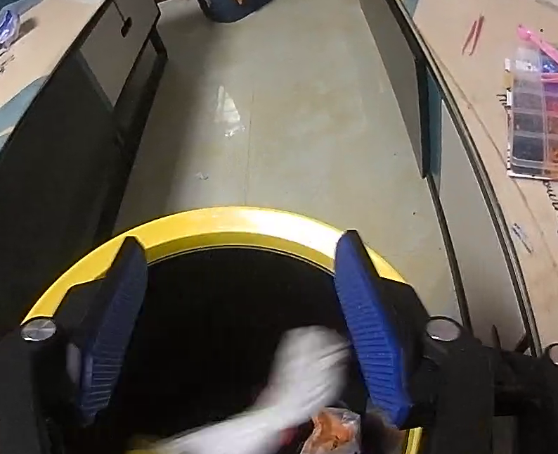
What's the depth to the spot at pixel column 276, row 248?
280 millimeters
How much farther away does the spot at pixel column 169, row 84 sit than the spot at pixel column 203, row 147?
234 millimeters
How far into the scene is the spot at pixel column 308, row 151, counting from the camera?
1021 millimeters
Of the spot at pixel column 93, row 319 and the spot at pixel column 452, row 180, which has the smaller depth?
the spot at pixel column 93, row 319
What's the z-distance of the spot at pixel column 19, row 160 from the camera?
666 millimeters
If I drew a straight line from the spot at pixel column 93, row 319 to the spot at pixel column 308, row 151, how long would it be?
965 millimeters
